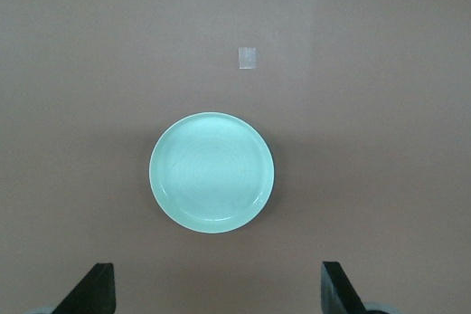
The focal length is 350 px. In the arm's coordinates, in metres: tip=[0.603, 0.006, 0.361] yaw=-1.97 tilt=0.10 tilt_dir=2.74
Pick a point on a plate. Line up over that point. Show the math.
Plate: pixel (211, 163)
Where the gripper would land: (233, 133)
Gap right in the image ≈ -0.034 m
Gap up in the image ≈ -0.045 m
Image right, in the arm's axes = (cos(yaw), sin(yaw)) = (cos(-1.97), sin(-1.97)) = (-0.389, -0.921)
Image up, in the arm's axes = (-sin(yaw), cos(yaw)) = (0.921, -0.389)
Move = gap right × image right + gap up × image up = -0.034 × (-0.389, -0.921) + (-0.045) × (0.921, -0.389) = (-0.028, 0.049) m
Target = tip + move = (0.603, 0.006) + (-0.028, 0.049) = (0.575, 0.055) m
Length of the move = √((-0.028)² + 0.049²) = 0.056 m
Lined up already (within 0.02 m)? 0.056 ≥ 0.02, so no
